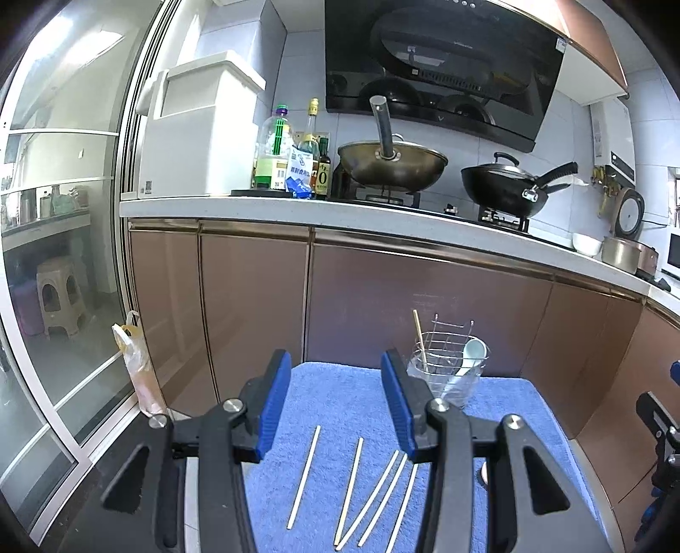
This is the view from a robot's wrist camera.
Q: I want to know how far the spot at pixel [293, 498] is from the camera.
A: Looks like 0.256 m.
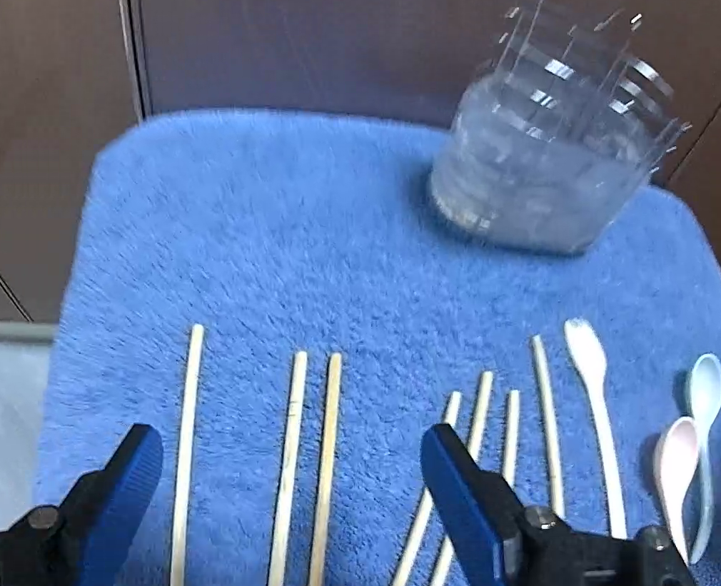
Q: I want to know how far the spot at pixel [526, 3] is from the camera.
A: Looks like 0.256 m.
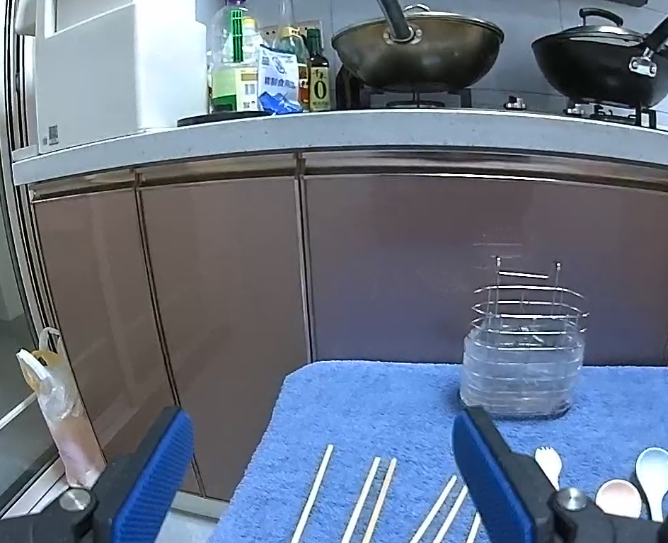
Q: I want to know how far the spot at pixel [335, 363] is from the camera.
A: Looks like 0.609 m.
